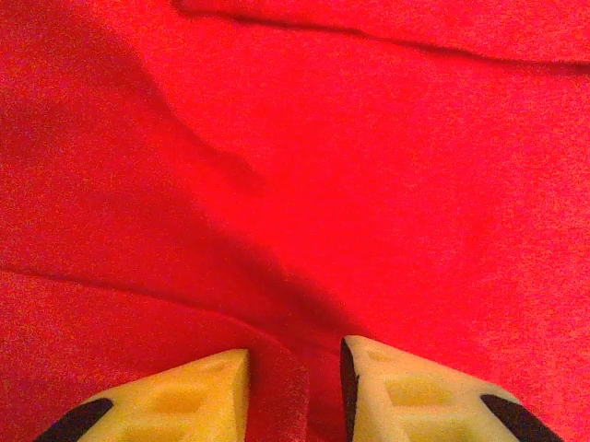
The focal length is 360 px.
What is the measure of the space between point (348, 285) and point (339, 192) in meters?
0.027

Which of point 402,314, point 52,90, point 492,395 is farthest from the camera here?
point 402,314

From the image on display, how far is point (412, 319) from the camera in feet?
0.365

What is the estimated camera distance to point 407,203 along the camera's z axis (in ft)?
0.355

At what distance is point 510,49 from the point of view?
0.107 meters

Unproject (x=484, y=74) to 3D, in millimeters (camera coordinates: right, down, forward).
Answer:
(58, -44, 108)

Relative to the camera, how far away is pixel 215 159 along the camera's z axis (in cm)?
9.8

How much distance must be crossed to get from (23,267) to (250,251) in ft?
0.192

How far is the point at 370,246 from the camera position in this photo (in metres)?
0.107

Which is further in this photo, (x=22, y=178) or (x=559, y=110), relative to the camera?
(x=559, y=110)

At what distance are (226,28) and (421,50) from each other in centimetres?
5.5

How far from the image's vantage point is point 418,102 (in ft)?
0.344

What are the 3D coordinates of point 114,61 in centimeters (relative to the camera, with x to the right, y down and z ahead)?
(-4.3, -3.9, 8.7)

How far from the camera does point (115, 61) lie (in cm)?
8.7

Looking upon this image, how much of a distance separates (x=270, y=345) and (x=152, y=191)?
53mm

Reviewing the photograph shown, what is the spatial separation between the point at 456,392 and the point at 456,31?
0.312ft

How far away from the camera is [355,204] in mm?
105

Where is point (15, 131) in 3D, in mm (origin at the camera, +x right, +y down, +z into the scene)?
(-67, -22, 88)

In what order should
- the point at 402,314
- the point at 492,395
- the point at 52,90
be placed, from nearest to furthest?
the point at 492,395 → the point at 52,90 → the point at 402,314

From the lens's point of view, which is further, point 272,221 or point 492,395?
point 272,221

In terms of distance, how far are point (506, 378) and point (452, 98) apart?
0.300 ft

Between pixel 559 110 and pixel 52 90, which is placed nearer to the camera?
pixel 52 90

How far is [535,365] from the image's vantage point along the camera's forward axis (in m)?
0.119
